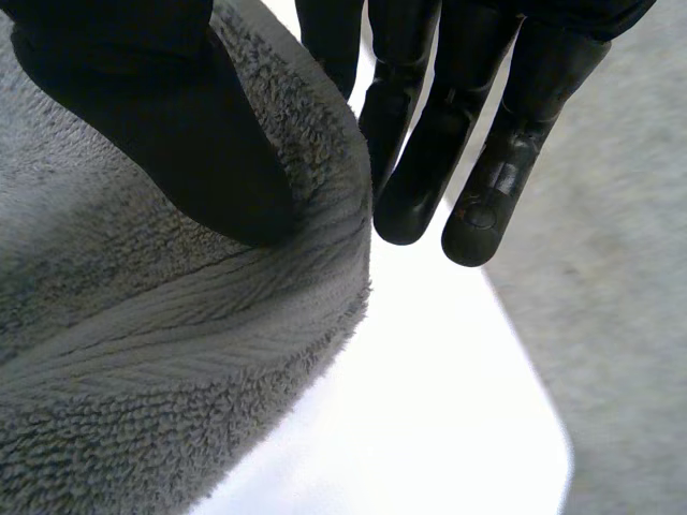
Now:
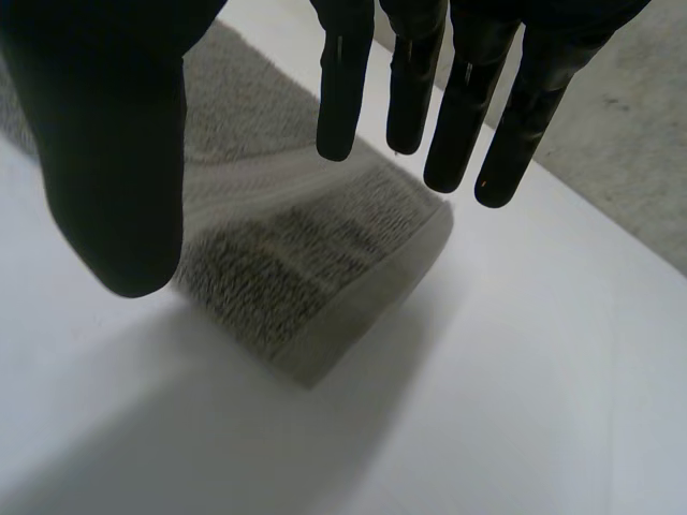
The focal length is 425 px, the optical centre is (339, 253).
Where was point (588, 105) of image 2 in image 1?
[552, 264]
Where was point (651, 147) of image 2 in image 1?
[586, 324]
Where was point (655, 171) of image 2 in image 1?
[581, 344]
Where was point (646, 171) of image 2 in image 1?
[575, 340]
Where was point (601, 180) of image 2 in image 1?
[537, 329]
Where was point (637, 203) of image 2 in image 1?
[557, 361]
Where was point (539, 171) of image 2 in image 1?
[488, 299]
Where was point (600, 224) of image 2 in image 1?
[517, 370]
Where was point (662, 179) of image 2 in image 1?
[584, 354]
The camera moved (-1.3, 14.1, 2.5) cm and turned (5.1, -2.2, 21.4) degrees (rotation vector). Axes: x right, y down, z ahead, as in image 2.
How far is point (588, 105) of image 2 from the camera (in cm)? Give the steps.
Match in image 1: (552, 264)
Lens distortion: small
Without the rotation = (552, 264) rotated by (-5.1, 2.2, -21.4) degrees = (568, 219)
Disparity in y = 219 − 105 = 114 px
Pixels from centre = 219 − 253 = -34 px
Depth = (focal length × move down − pixels from centre × move ahead) / disparity = (425 × 14.1 − (-34) × 2.5) / 114 = (5992.5 − (-85)) / 114 = 6077.5 / 114 = 53.3 cm
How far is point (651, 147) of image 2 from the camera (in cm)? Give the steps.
Match in image 1: (586, 324)
Lens distortion: small
Without the rotation = (586, 324) rotated by (-5.1, 2.2, -21.4) degrees = (627, 263)
Disparity in y = 263 − 147 = 116 px
Pixels from centre = 263 − 253 = 10 px
Depth = (focal length × move down − pixels from centre × move ahead) / disparity = (425 × 14.1 − 10 × 2.5) / 116 = (5992.5 − 25) / 116 = 5967.5 / 116 = 51.4 cm
